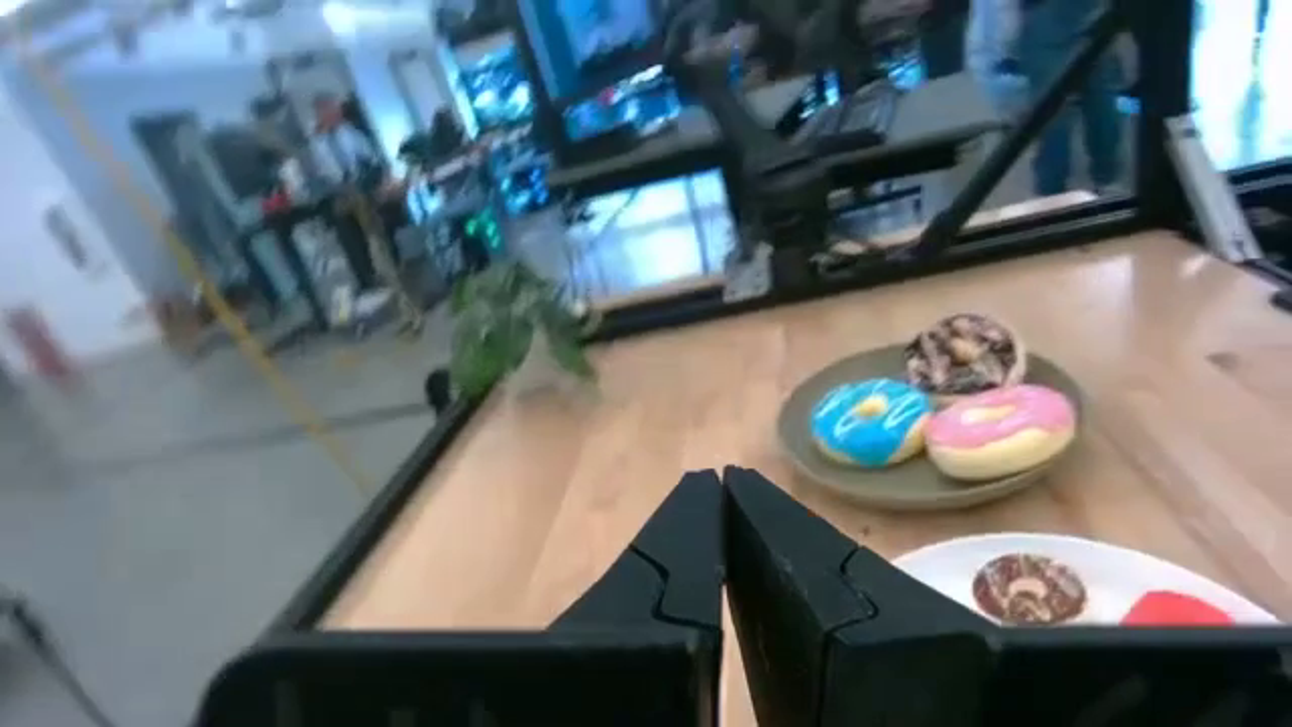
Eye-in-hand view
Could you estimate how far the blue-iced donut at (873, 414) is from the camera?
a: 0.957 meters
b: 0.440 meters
b

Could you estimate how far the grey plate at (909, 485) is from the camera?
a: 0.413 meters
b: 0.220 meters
a

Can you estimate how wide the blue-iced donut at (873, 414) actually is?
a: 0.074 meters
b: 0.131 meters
a

